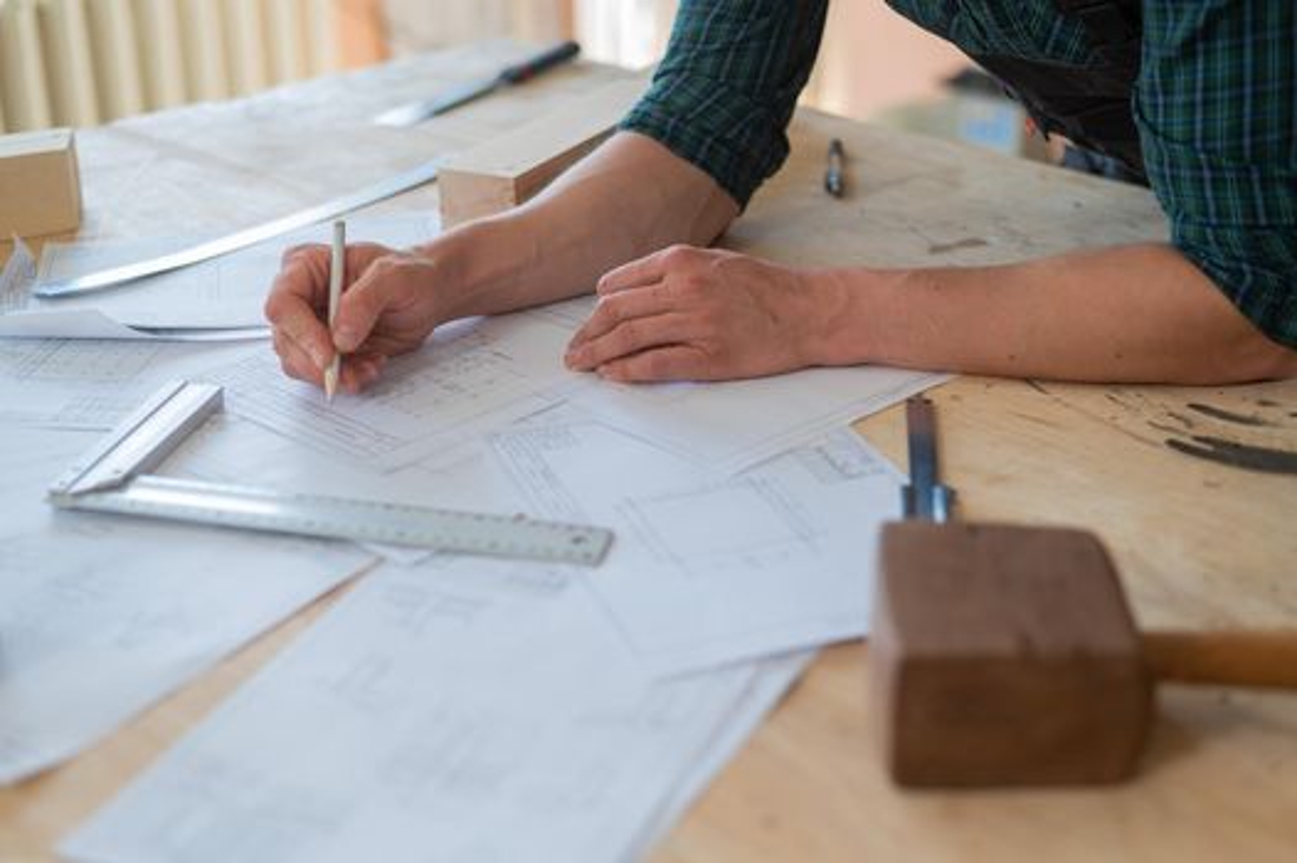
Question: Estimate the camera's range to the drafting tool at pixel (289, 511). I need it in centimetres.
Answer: 123.1

